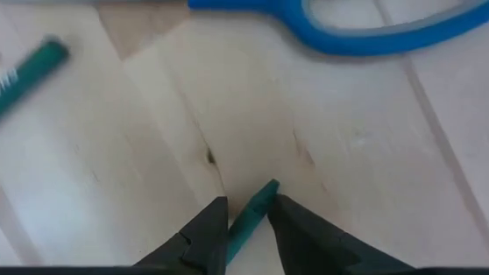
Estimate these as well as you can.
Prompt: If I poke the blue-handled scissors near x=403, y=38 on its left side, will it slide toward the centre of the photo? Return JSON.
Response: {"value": "no"}

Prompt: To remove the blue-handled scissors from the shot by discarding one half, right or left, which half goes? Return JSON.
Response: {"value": "right"}

